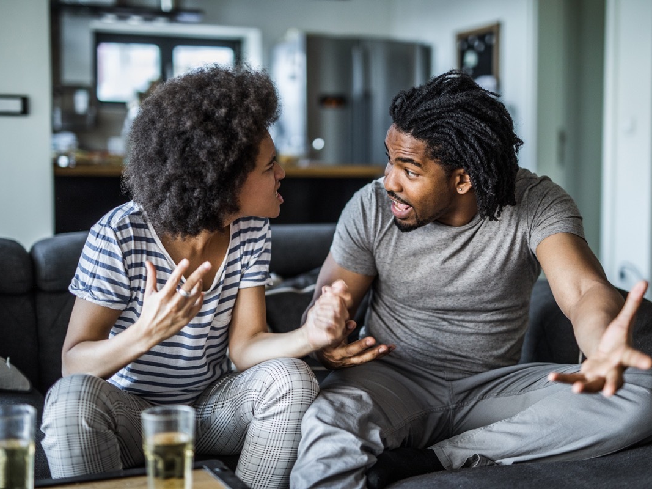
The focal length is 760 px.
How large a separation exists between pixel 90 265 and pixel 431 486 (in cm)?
75

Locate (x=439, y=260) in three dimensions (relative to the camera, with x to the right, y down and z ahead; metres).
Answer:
(0.26, 0.04, 1.73)

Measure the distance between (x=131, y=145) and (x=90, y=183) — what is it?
8.74 ft

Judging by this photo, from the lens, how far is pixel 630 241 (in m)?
4.44

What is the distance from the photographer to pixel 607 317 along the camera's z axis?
4.33 feet

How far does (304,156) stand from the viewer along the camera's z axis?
632 cm

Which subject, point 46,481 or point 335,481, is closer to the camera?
point 46,481

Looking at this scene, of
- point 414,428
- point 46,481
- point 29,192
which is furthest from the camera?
point 29,192

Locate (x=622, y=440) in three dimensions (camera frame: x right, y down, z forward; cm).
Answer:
(58, 39, 150)

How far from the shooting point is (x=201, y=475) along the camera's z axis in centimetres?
116

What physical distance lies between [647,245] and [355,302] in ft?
9.95

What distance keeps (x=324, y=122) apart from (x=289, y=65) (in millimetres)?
593

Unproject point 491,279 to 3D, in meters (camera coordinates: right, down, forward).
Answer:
(0.37, 0.08, 1.71)

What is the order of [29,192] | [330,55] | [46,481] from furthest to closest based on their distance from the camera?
[330,55] → [29,192] → [46,481]

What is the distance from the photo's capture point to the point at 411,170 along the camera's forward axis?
1.68 metres

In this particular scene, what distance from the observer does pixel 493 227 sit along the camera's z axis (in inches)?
68.0

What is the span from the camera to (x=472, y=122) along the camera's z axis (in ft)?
5.54

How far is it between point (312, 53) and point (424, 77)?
0.99 meters

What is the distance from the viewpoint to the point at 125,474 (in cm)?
115

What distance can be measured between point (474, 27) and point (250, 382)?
16.6 ft

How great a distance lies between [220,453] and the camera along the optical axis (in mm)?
1582

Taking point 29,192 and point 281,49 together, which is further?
point 281,49

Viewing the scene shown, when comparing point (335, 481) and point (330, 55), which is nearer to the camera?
point (335, 481)
